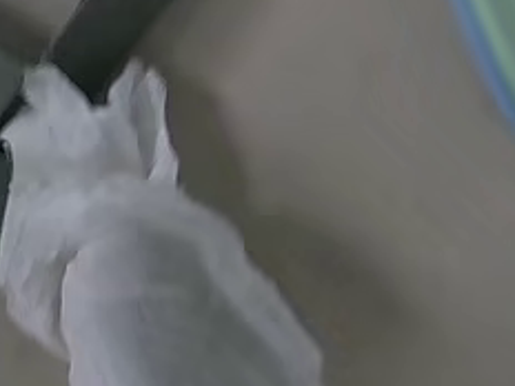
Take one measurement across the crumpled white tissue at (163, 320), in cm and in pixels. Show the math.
Physical size ≈ 3.0 cm
Edge pixels: (70, 375), (256, 267)
Size in pixels = √((256 - 70)² + (375 - 267)²) = 215 px
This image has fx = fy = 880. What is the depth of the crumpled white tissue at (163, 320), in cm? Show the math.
Depth = focal length · physical size / size in pixels = 880 · 3.0 / 215 = 12.3 cm
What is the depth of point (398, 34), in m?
0.156
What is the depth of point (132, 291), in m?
0.122
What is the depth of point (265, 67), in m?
0.157
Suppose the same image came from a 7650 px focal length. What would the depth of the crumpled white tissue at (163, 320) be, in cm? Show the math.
Depth = focal length · physical size / size in pixels = 7650 · 3.0 / 215 = 106.7 cm
